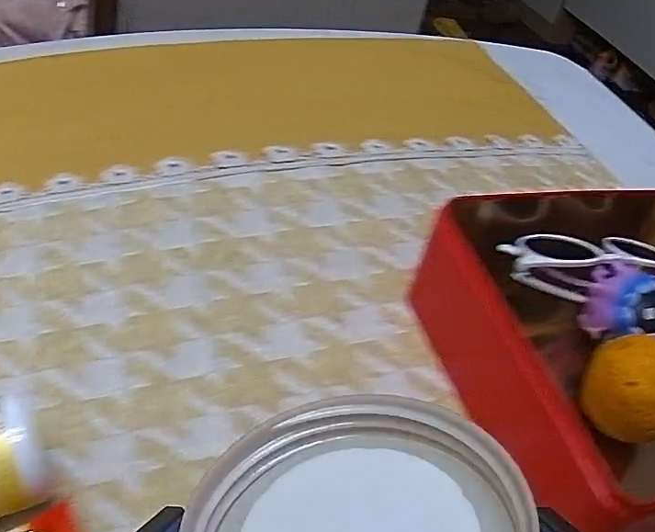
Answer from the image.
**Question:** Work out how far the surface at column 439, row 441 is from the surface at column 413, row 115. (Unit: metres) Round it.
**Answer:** About 0.41 m, straight-line.

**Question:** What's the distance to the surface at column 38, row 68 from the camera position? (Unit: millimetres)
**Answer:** About 487 mm.

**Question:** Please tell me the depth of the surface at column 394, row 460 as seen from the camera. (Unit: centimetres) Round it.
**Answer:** I'd estimate 14 cm.

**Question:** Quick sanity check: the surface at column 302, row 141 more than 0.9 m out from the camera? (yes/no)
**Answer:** No

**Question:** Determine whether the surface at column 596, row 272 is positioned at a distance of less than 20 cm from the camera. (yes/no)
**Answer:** No

